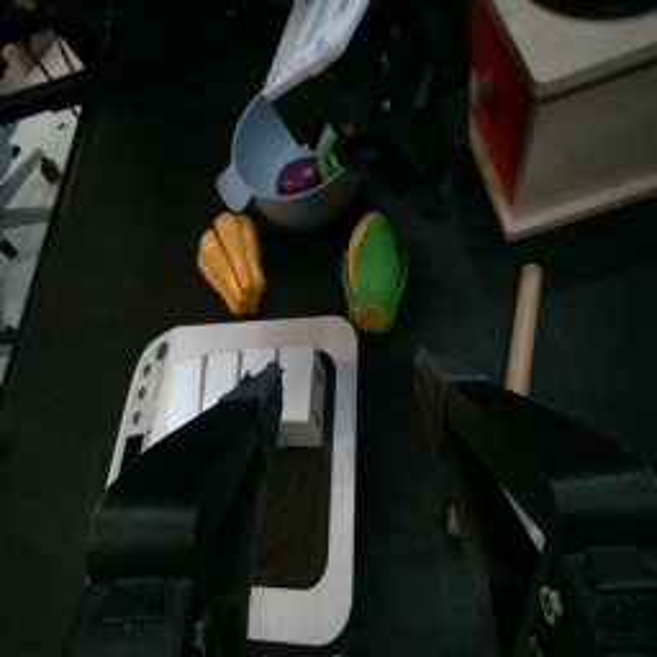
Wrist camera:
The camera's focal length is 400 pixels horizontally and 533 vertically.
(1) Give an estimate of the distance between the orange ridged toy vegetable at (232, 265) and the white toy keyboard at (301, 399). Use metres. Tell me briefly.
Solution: ~0.111 m
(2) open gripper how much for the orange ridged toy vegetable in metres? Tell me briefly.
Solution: Just about 0.045 m.
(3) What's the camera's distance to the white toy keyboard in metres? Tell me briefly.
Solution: I'd estimate 0.205 m.
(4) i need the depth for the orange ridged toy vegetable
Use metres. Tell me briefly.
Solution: About 0.281 m.
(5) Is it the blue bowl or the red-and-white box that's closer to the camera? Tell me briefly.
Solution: The red-and-white box.
